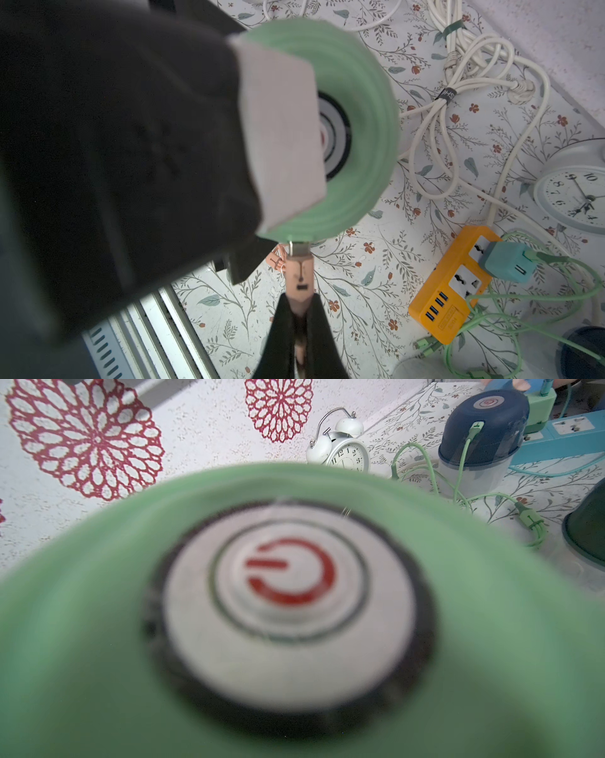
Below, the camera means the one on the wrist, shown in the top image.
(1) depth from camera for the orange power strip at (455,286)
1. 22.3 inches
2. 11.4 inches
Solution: 2
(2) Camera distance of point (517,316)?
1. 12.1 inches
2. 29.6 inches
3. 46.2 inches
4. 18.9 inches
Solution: 1
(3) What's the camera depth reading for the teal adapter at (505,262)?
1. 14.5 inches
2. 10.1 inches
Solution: 2
